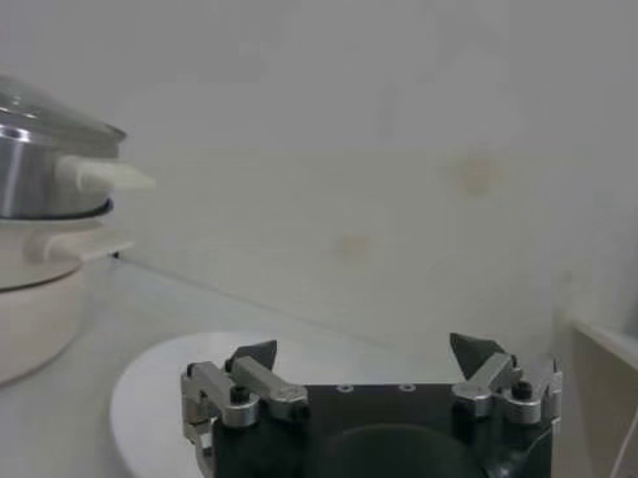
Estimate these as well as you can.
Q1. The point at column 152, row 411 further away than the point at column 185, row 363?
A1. No

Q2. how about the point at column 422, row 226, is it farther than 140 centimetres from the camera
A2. No

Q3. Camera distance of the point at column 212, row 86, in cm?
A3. 68.6 centimetres

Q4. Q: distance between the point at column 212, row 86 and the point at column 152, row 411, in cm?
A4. 50.0 centimetres

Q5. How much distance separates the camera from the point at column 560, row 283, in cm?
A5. 68.3 centimetres

